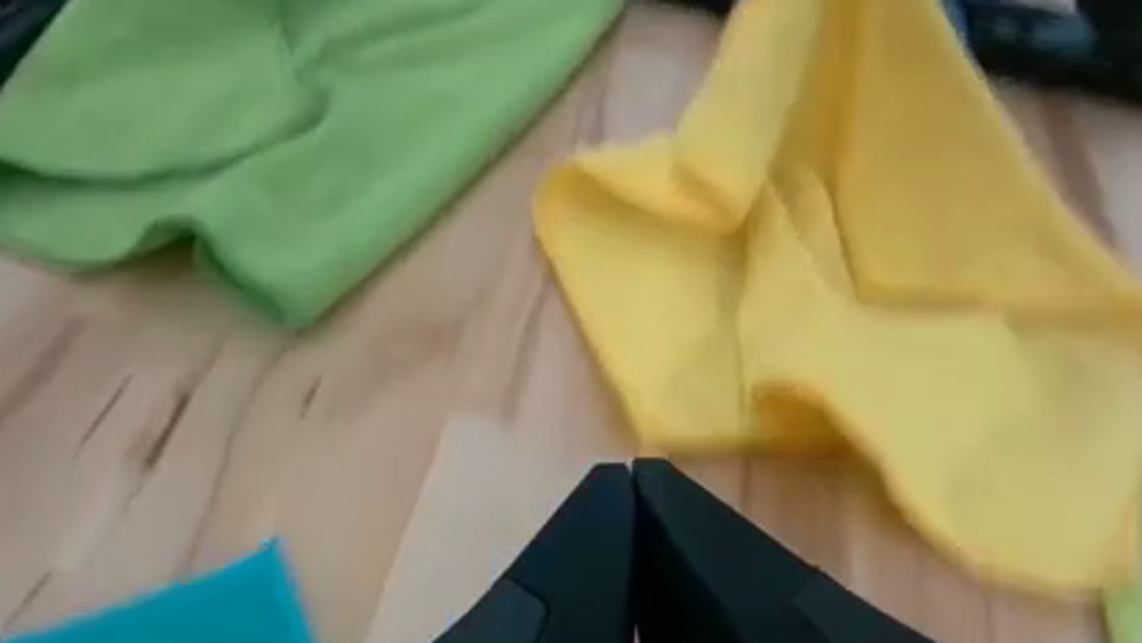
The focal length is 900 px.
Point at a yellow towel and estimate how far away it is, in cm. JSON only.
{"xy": [846, 292], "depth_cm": 35.2}
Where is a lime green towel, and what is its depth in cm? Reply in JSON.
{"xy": [292, 70], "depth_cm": 39.6}
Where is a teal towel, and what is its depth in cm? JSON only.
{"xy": [217, 627], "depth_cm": 22.9}
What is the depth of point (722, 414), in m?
0.30
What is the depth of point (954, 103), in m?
0.36
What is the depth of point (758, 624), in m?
0.07
